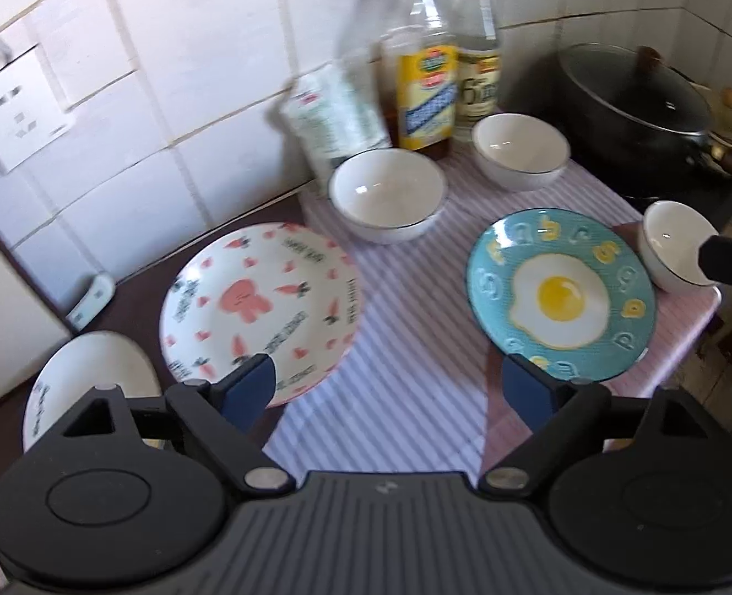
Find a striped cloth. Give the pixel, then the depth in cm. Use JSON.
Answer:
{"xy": [412, 320], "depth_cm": 38.8}

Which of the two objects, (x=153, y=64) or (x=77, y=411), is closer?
(x=77, y=411)

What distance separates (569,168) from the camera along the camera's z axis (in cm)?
48.5

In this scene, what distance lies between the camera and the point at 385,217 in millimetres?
440

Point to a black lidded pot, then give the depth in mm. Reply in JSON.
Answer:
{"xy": [639, 99], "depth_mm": 404}

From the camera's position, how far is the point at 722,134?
46.3 centimetres

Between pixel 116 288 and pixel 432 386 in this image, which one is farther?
pixel 116 288

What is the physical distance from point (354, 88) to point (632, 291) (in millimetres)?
372

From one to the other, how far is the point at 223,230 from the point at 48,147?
22.9 centimetres

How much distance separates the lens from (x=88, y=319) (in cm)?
39.6

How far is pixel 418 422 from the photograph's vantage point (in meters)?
0.337

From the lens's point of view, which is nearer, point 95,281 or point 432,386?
point 432,386

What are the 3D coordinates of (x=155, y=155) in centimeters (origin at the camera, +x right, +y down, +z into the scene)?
(-21.5, -14.0, 36.3)

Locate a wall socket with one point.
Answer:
(16,111)

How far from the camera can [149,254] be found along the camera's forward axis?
44.3cm

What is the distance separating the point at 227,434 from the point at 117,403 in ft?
0.103

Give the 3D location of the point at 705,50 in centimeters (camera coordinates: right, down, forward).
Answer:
(93.0, -66.2, 68.5)

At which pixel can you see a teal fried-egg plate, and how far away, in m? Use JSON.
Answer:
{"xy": [560, 293], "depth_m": 0.385}

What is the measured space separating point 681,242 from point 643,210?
13.3 centimetres

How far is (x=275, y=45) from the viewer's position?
0.347 metres

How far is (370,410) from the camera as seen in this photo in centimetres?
34.5
